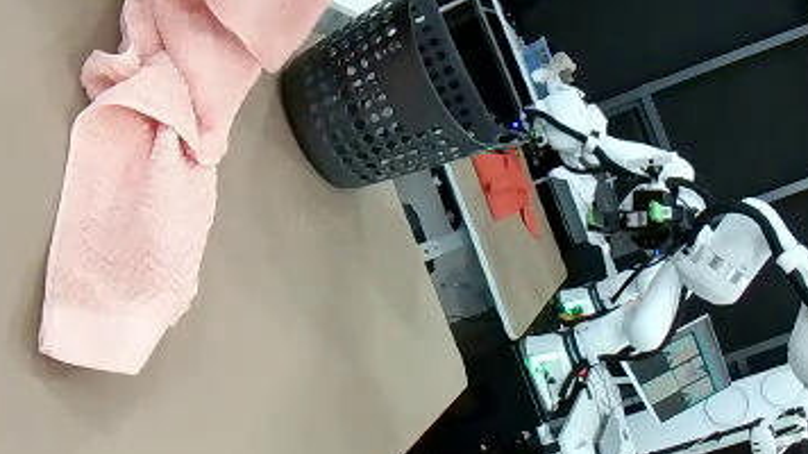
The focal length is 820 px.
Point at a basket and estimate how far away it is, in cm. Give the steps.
Location: (384, 103)
Edge pixels: (345, 28), (427, 169)
Size in the image = sqrt((427 - 345)^2 + (169 - 28)^2) = 163 px
Actual size ≈ 20.6 cm
Depth = focal length * actual size / size in the image = 820 * 20.6 / 163 = 103.6 cm
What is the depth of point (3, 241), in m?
0.497
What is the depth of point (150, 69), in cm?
67.3
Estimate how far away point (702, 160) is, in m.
4.736
